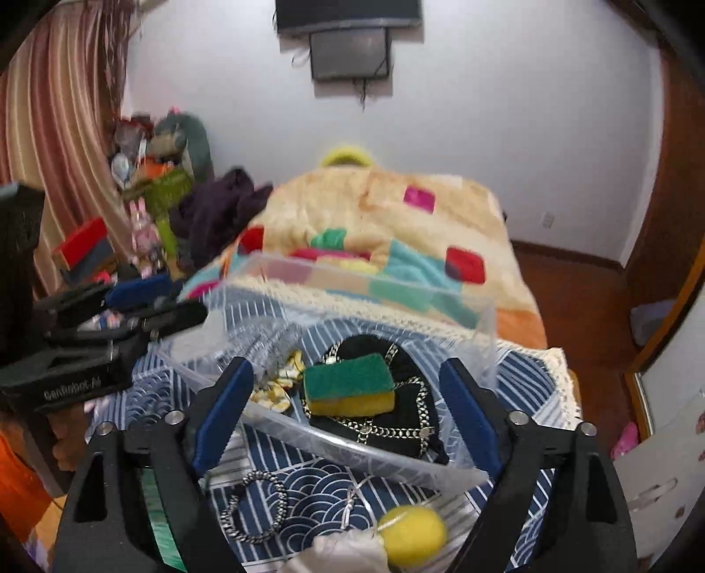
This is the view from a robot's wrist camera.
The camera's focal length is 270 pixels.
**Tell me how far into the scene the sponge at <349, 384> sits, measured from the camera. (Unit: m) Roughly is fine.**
about 0.19 m

